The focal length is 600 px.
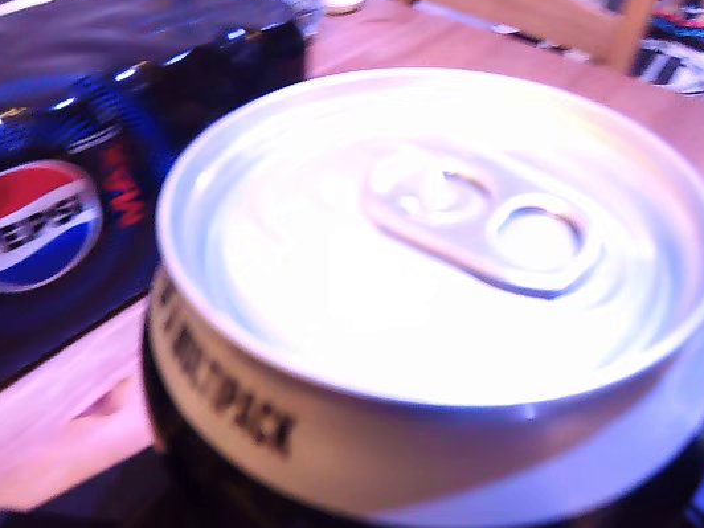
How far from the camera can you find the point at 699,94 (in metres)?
1.44

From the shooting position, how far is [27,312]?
0.919 ft

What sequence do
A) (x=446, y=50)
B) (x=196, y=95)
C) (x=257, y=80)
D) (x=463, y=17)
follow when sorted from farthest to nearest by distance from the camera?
(x=463, y=17)
(x=446, y=50)
(x=257, y=80)
(x=196, y=95)

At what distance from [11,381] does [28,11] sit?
190mm

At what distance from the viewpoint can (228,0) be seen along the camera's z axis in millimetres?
353

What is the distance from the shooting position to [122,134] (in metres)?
0.28

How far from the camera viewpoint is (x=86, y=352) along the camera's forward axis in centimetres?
30.9

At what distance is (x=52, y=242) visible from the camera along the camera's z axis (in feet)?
0.91

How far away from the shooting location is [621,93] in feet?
1.85

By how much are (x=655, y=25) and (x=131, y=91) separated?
173.3 cm

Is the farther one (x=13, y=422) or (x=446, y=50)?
(x=446, y=50)

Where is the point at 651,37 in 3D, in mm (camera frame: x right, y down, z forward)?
(809, -611, 1580)

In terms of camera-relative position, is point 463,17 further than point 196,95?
Yes

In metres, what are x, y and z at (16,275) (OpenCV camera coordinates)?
(-0.145, 0.005, 0.269)

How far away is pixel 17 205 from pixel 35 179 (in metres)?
0.01

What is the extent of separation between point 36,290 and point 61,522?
23.5 centimetres

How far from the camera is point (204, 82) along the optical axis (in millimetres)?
310

